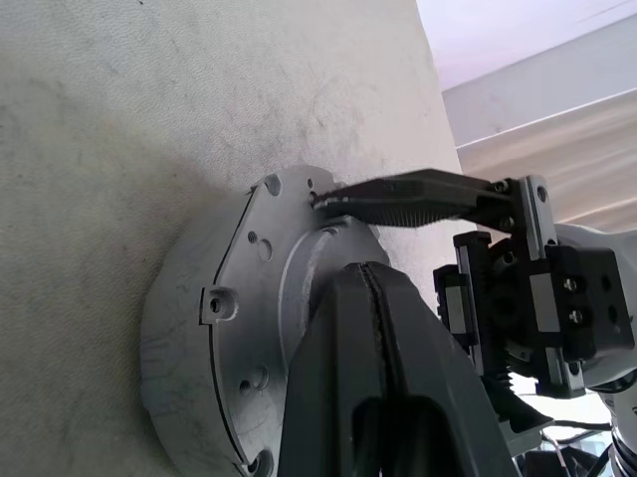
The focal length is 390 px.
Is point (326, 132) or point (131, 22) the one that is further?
point (326, 132)

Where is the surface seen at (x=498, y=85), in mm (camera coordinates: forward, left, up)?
(861, -399, 350)

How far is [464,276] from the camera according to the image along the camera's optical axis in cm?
14.9

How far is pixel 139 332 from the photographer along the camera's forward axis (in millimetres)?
94

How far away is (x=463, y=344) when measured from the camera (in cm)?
14.1

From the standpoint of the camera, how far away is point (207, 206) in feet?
0.391

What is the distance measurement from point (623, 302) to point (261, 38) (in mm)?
174

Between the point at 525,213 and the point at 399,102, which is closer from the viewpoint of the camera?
the point at 525,213

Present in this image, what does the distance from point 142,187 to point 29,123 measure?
28 millimetres

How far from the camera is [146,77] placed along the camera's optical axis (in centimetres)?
11.2

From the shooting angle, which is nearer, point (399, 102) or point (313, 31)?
point (313, 31)

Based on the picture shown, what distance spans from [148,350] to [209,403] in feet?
0.066

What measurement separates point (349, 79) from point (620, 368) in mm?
215

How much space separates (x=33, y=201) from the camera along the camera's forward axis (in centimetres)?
8.1

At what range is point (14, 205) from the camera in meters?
0.078

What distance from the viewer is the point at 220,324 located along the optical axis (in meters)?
0.082

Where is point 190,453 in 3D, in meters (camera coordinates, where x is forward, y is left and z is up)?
(0.087, 0.029, -0.048)

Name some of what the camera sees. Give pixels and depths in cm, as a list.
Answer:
- motor housing (174, 342): 8.7 cm
